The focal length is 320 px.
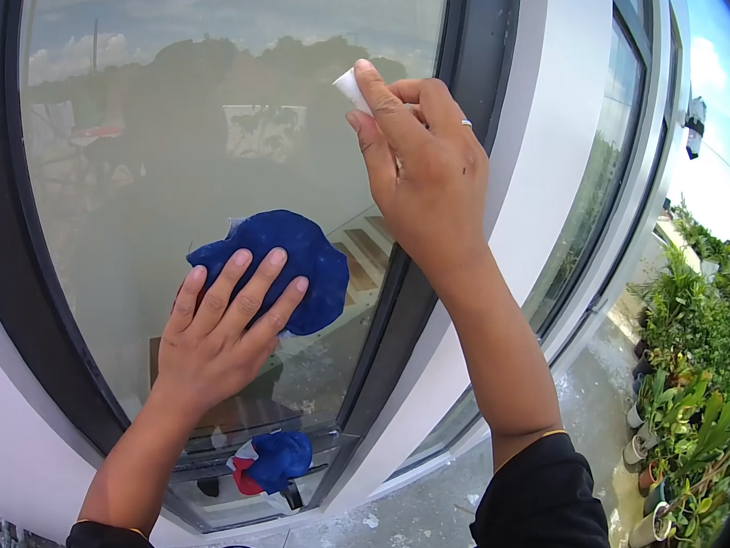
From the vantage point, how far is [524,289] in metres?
0.485

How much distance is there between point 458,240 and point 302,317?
0.171 m

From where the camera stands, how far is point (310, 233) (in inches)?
10.17

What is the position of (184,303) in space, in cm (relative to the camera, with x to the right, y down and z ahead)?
(-14.4, 2.5, 22.7)

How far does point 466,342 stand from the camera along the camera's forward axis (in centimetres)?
26.9

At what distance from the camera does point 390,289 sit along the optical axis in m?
0.366

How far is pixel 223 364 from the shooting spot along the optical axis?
0.816 feet

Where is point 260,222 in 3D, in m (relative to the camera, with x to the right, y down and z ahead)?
(-0.080, -0.040, 0.237)

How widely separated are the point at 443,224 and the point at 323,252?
11.8 centimetres

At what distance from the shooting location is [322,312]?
0.311m

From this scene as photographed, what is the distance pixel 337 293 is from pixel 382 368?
0.660ft

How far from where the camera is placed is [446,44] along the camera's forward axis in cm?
22.1

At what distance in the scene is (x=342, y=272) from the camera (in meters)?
0.286

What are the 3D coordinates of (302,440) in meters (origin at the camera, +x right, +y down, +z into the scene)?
(-0.096, 0.283, 0.482)

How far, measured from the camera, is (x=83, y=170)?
1.821 m

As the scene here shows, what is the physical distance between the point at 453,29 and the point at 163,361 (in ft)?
1.294
